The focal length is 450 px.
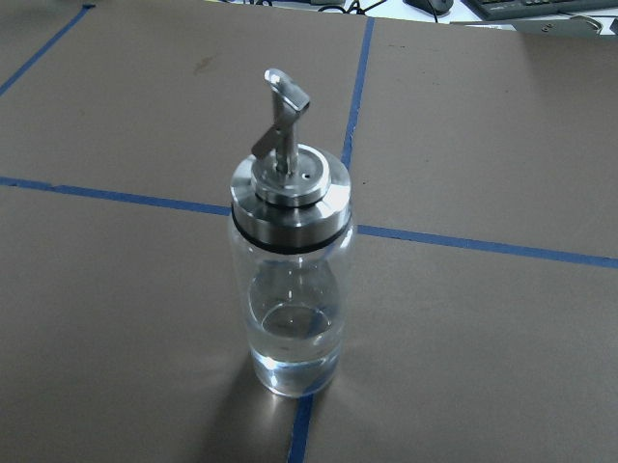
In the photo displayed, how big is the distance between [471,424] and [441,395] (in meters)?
0.024

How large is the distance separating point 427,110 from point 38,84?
446mm

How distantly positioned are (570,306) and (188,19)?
22.80 inches

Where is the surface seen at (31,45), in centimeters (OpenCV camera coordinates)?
(-35.5, -23.5, 56.6)

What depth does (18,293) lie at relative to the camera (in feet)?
1.110

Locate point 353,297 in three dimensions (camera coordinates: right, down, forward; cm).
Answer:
(3.4, 5.2, 34.5)

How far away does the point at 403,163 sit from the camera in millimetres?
445

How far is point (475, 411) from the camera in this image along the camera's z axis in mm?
293

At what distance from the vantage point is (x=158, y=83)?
52.0 cm

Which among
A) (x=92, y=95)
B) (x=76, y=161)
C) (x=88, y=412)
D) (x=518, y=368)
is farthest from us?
(x=92, y=95)

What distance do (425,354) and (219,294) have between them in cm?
15.8

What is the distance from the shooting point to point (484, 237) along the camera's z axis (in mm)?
387

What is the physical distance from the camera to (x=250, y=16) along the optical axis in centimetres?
63.1

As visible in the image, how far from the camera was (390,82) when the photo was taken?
1.756 feet

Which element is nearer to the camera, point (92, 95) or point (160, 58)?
point (92, 95)

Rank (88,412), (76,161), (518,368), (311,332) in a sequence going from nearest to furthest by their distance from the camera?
(311,332), (88,412), (518,368), (76,161)

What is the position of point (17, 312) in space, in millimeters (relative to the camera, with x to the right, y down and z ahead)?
(-216, 61, 328)

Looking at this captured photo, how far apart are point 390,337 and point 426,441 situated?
72 mm

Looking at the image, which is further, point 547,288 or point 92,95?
point 92,95

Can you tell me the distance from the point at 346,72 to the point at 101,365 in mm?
417

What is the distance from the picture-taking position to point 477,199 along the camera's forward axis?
41.5 centimetres

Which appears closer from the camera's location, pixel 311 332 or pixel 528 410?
pixel 311 332

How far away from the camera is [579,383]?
307mm
